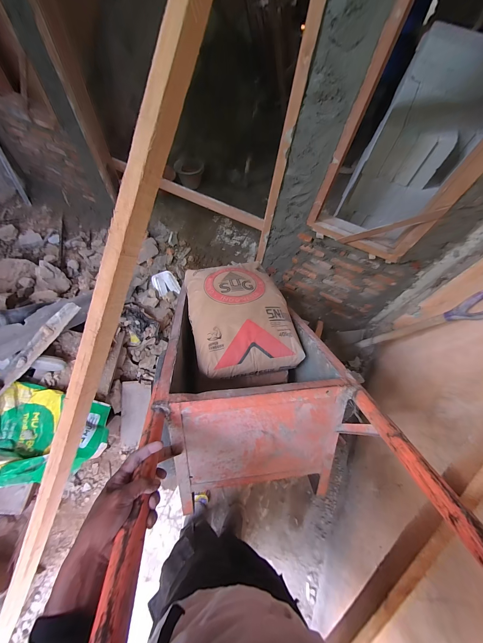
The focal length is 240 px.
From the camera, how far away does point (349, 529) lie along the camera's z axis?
1.01 meters

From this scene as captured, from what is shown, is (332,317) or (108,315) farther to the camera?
(332,317)

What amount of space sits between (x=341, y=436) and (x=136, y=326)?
1.27m

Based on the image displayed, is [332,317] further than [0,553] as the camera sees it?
Yes

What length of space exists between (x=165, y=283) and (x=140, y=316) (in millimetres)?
346

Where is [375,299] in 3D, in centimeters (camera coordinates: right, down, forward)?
(80.7, -13.2, 143.6)

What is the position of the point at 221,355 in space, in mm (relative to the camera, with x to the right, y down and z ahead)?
(-67, 112, 787)

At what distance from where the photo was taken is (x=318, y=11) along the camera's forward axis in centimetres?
67.3

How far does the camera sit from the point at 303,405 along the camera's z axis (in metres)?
0.62

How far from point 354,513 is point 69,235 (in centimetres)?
238.7

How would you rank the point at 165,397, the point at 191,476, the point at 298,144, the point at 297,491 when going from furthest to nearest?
the point at 297,491, the point at 298,144, the point at 191,476, the point at 165,397

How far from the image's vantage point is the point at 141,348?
129.2 centimetres

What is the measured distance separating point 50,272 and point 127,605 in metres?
1.56

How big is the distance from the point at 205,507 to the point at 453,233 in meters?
1.62

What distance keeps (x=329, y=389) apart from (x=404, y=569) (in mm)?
375

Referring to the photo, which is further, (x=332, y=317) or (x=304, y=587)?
(x=332, y=317)

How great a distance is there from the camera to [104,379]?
3.501 ft

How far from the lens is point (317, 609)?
99.7 centimetres

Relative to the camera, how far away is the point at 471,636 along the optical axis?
0.51 m

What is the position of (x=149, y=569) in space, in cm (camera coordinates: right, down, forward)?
(-39.6, 106.5, 102.0)

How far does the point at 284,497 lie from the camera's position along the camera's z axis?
1.19 metres

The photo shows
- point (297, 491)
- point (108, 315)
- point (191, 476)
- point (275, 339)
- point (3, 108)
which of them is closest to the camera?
point (108, 315)

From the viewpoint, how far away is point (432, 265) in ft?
3.64
